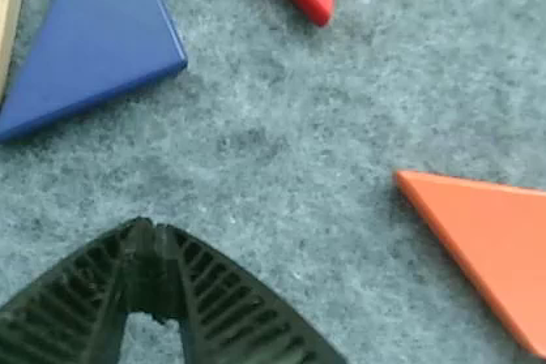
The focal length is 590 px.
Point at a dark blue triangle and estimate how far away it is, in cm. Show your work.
Pixel: (106, 42)
Opposite edges: (49, 12), (177, 71)
Size in the image = √((177 - 49)² + (71 - 12)²) = 141 px
True size ≈ 3.2 cm
Depth = focal length · true size / size in the image = 590 · 3.2 / 141 = 13.4 cm
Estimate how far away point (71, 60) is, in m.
0.133
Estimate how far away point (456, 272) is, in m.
0.137
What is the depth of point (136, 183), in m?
0.139
